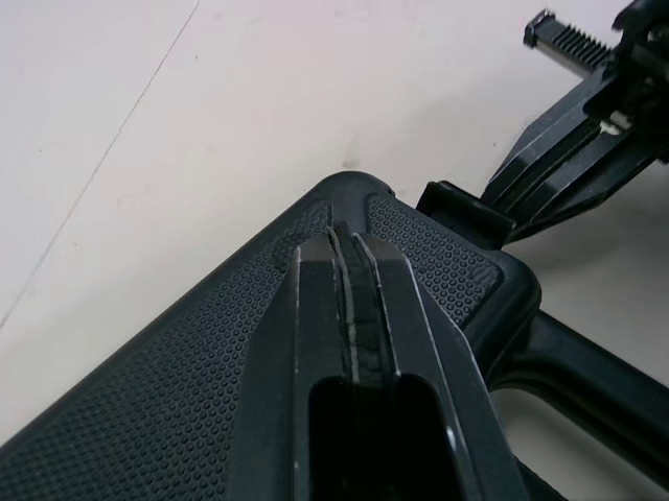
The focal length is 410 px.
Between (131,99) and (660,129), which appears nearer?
(660,129)

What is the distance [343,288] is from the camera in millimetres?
68

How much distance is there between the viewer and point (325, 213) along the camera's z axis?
126 millimetres

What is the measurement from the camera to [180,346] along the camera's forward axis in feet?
0.354

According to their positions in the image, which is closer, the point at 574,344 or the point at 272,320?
the point at 272,320

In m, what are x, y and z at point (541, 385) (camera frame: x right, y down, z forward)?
(0.058, 0.038, 0.113)

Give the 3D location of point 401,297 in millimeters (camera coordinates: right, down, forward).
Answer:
(11, 8, 65)

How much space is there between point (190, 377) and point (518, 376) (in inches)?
3.47

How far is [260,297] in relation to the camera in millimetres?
113

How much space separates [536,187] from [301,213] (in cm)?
7.9

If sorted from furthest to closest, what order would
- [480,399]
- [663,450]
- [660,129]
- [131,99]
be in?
1. [131,99]
2. [660,129]
3. [663,450]
4. [480,399]

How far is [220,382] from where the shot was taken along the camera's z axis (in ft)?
0.324

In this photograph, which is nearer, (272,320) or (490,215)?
(272,320)

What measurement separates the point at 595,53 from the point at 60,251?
0.809ft

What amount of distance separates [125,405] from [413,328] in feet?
0.261

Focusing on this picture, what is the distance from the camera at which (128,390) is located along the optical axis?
0.103m

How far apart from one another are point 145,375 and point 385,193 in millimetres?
86

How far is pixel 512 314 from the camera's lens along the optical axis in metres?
0.106

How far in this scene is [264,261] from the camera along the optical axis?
0.123 metres

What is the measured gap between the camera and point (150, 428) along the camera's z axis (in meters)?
0.096

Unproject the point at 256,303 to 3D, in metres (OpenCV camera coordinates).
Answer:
(-0.021, 0.015, 0.112)

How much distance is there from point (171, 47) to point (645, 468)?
35.6 centimetres

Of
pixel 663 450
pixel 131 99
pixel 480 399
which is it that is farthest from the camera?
pixel 131 99
